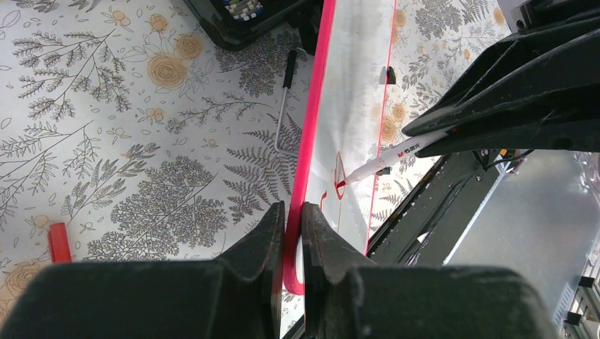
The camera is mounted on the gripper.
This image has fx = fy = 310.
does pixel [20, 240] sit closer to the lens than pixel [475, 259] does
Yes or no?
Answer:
Yes
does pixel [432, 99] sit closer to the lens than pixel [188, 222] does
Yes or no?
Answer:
No
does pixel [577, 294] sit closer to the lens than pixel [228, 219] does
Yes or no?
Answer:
No
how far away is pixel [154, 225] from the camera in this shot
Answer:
Around 319mm.
